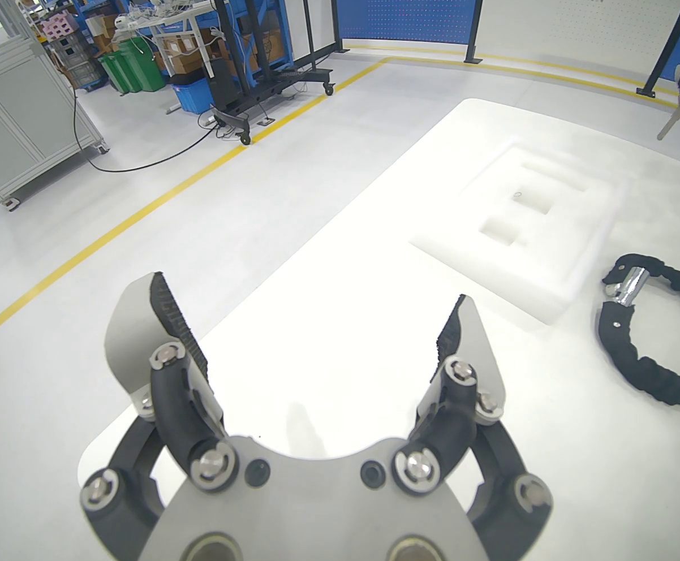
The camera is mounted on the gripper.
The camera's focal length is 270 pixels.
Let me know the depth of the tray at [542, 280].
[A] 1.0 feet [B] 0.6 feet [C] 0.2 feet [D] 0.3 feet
A
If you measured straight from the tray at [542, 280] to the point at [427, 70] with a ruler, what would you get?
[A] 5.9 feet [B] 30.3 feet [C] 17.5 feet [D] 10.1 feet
D
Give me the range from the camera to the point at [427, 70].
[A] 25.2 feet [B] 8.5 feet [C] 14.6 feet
B
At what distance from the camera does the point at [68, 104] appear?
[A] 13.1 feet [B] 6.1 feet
B
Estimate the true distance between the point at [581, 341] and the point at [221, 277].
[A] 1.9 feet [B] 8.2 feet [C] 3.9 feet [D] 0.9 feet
C
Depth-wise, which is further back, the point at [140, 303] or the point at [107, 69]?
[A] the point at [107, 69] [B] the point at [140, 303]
A
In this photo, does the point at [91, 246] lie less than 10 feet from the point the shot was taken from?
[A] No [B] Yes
B
